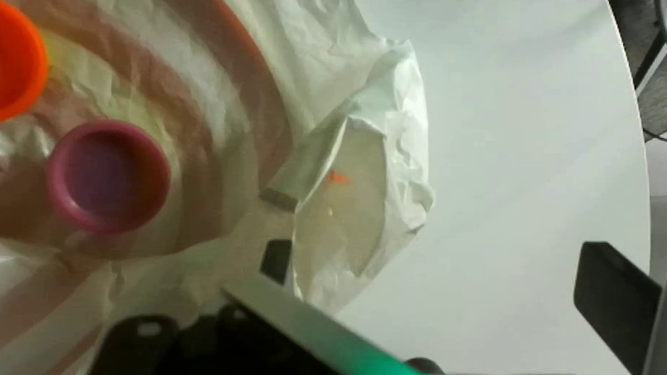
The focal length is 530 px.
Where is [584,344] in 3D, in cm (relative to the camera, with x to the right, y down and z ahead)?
(19.4, 12.2, 41.2)

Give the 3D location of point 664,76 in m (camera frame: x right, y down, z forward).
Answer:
(1.013, -0.341, 1.621)

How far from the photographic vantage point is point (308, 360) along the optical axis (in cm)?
8.9

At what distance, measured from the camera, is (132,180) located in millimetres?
245

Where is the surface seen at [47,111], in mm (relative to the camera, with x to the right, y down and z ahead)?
(-145, -39, 270)

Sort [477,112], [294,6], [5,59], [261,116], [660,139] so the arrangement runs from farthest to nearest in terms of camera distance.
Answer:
[660,139] > [477,112] > [261,116] > [294,6] > [5,59]

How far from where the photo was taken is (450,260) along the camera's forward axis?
1.178ft

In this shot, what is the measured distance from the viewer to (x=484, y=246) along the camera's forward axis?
0.364m

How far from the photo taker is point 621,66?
14.11 inches

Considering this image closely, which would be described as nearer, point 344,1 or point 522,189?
point 344,1

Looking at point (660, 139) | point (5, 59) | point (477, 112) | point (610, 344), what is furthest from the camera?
point (660, 139)

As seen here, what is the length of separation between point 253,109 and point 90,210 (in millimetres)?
102

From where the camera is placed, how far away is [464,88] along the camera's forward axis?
0.334 meters

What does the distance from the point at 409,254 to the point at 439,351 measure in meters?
0.079

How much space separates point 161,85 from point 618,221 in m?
0.329

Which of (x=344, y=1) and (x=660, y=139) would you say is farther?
(x=660, y=139)

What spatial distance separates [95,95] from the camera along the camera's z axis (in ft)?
0.901

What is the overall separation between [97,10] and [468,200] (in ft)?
0.804

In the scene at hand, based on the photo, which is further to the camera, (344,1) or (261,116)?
(261,116)

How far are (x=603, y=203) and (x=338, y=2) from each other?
24.9 centimetres

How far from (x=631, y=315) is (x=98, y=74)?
25.6 cm

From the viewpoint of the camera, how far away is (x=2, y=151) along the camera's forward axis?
26.9 cm

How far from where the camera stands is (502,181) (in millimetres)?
356
